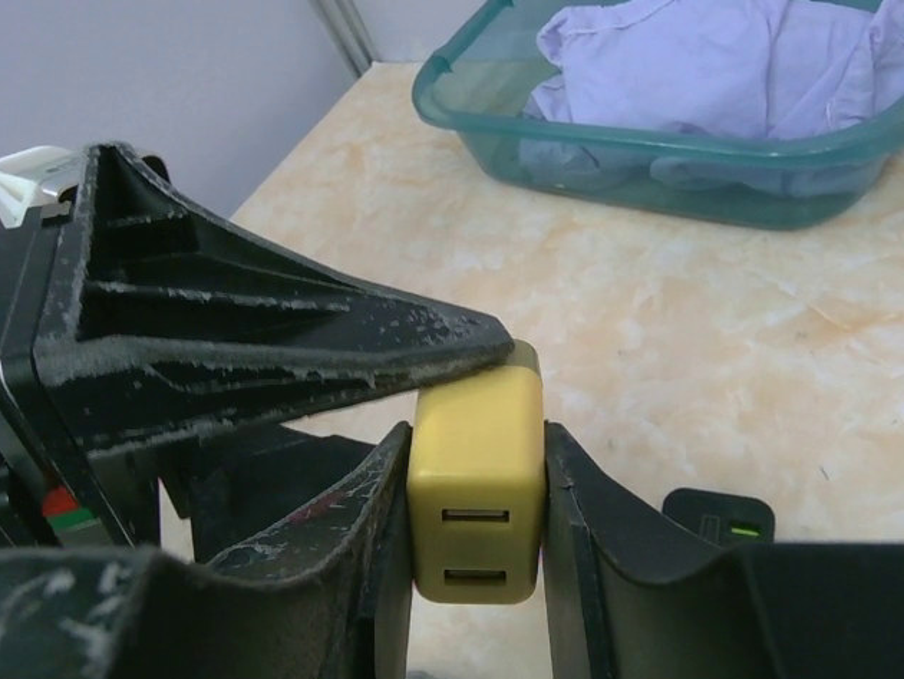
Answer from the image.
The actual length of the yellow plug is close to 4.4 centimeters.
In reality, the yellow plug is 2.4 centimeters wide.
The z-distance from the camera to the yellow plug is 10.9 centimeters.
